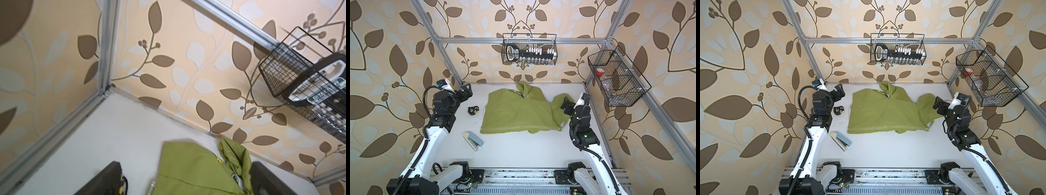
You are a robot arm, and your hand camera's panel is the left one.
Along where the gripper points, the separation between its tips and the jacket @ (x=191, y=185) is 17.9 centimeters.
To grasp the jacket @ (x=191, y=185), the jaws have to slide right.
